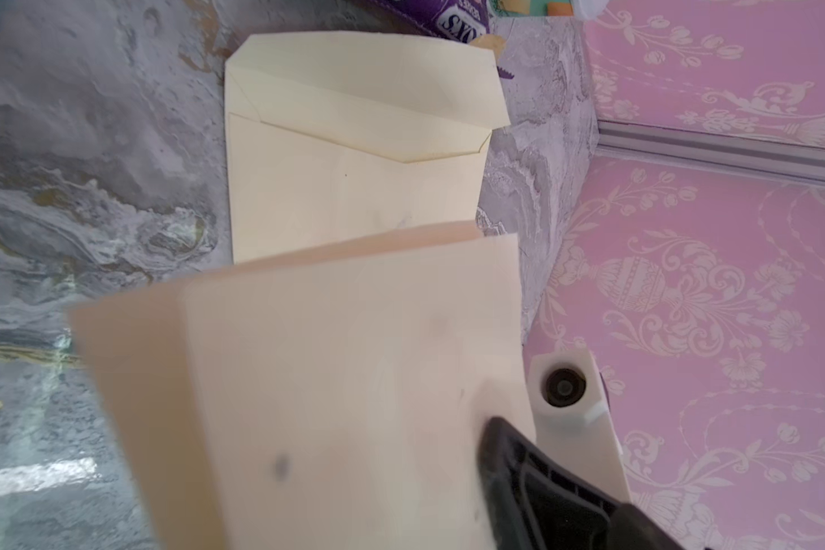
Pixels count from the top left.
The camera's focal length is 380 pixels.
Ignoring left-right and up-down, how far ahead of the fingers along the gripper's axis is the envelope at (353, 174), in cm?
15.7 cm
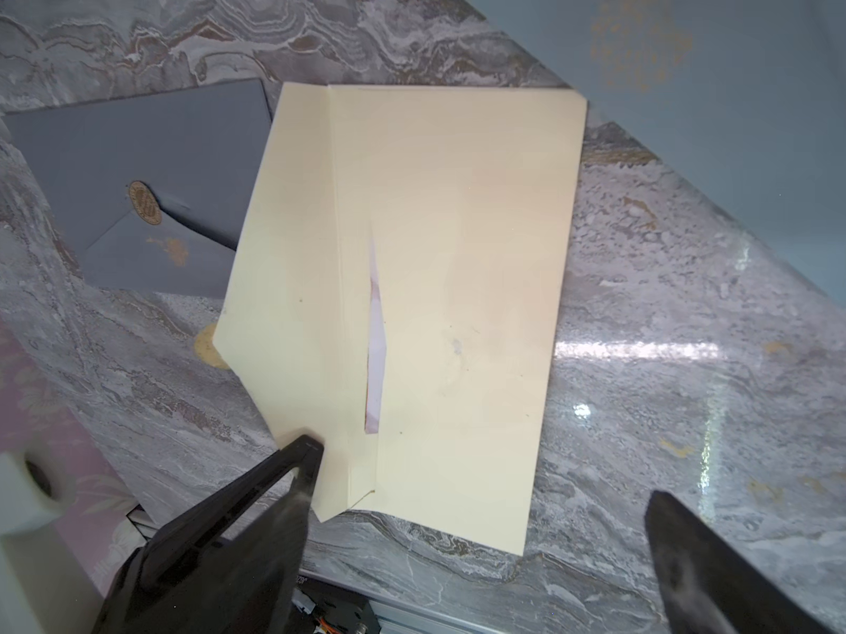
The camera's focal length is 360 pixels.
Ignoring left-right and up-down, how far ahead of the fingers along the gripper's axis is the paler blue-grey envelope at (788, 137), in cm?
6.3 cm
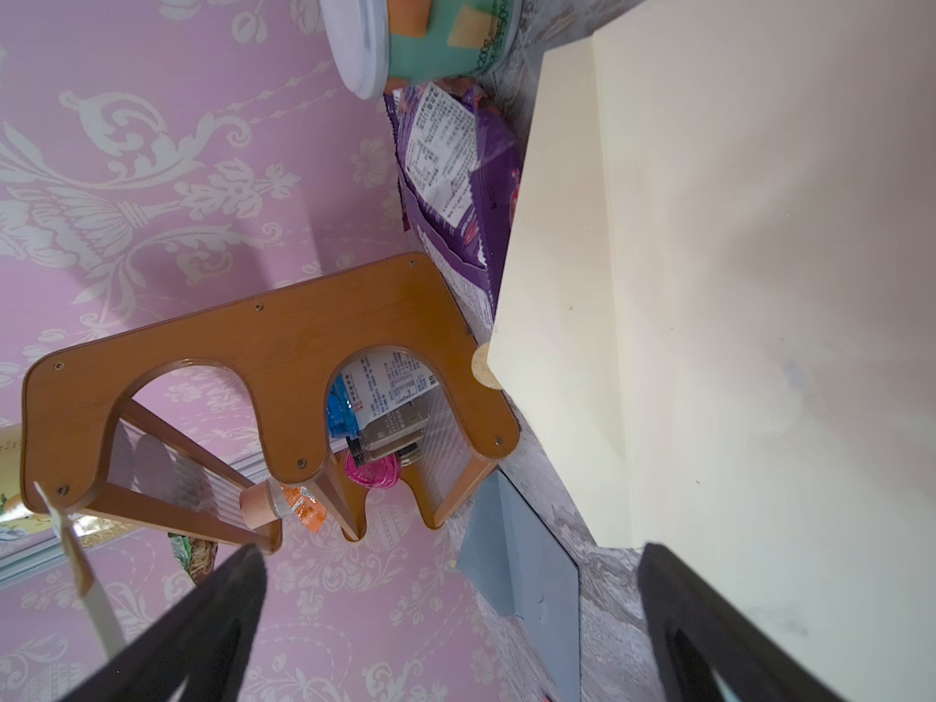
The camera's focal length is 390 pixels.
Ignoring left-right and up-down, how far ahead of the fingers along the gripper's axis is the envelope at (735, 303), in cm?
5.3 cm
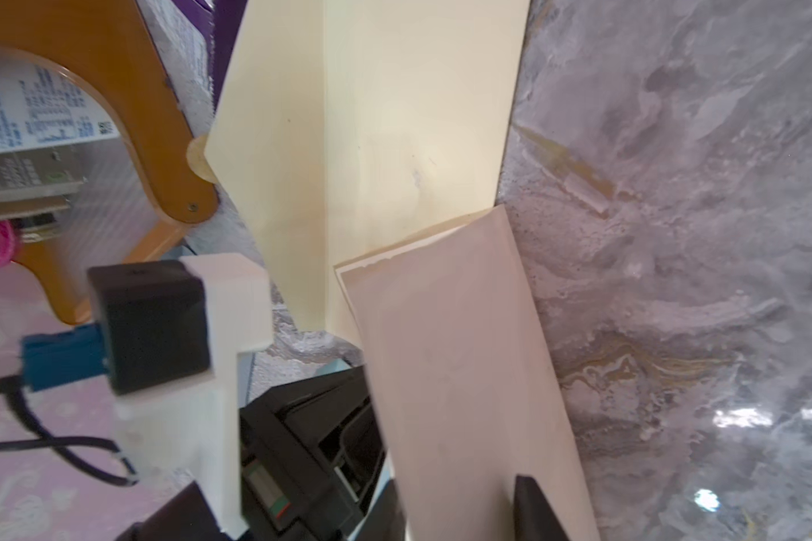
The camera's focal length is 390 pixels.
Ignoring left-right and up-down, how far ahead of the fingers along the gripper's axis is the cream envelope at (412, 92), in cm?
13.4 cm
